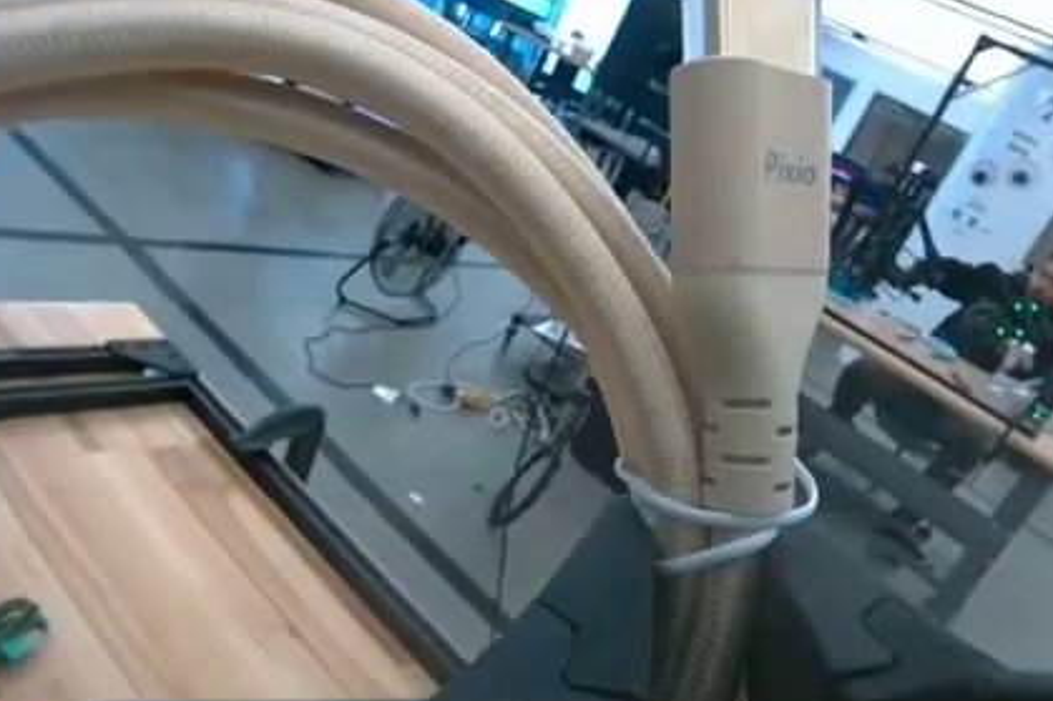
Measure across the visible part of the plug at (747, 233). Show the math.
Physical size ≈ 1.8 cm
Edges: (674, 233), (828, 233)
Size in pixels = 828 − 674 = 154 px
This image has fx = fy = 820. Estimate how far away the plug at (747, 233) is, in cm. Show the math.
Distance from the camera = focal length × physical size / size in pixels = 820 × 1.8 / 154 = 9.6 cm
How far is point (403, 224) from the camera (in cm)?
335.9
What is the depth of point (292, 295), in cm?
318.7
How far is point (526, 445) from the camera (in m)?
2.847
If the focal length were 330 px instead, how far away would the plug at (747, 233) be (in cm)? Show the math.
Distance from the camera = focal length × physical size / size in pixels = 330 × 1.8 / 154 = 3.9 cm
